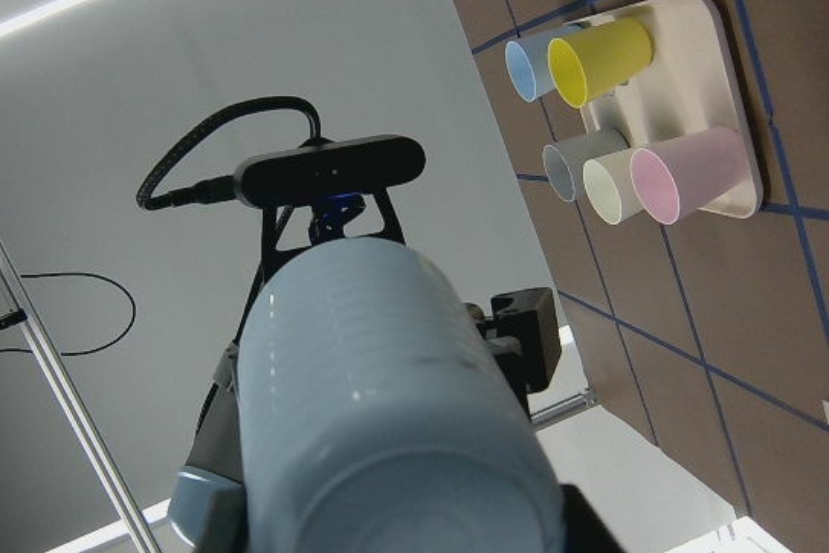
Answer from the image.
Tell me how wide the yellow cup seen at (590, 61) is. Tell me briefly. Around 6.5 cm across.
